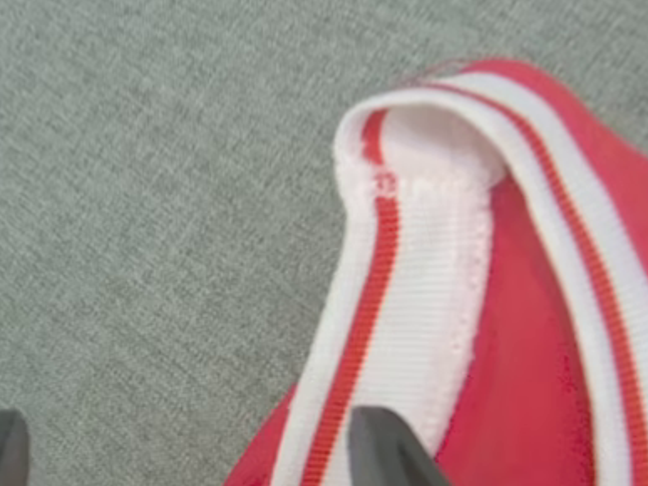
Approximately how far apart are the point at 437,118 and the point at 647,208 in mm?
30

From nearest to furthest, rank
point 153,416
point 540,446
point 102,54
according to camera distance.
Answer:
1. point 540,446
2. point 153,416
3. point 102,54

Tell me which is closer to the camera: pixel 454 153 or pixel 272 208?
pixel 454 153

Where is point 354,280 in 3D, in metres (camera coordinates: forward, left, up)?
(0.125, -0.004, -0.006)

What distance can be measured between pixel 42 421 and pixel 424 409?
9.0cm

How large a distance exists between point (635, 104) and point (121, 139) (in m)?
0.10

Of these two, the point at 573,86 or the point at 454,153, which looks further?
the point at 573,86

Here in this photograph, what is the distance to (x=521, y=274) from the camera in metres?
0.13

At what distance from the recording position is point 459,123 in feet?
0.42

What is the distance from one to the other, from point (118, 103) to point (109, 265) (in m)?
0.04

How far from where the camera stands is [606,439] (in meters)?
0.11

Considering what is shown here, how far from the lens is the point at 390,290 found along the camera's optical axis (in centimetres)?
12.4

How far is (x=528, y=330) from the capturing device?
0.12m

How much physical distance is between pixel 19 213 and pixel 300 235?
0.07 meters

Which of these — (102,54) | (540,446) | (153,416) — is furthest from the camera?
(102,54)

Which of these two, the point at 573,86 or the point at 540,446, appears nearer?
the point at 540,446

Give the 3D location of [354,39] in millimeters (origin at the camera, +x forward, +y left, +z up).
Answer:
(178, -5, 40)

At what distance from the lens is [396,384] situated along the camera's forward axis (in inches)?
4.86

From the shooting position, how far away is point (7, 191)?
188 mm

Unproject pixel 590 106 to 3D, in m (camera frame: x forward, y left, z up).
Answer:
(0.165, -0.046, 0.023)

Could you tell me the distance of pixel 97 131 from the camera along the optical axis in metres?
0.19

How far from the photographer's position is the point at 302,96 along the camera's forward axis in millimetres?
177

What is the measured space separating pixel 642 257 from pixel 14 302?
127 millimetres
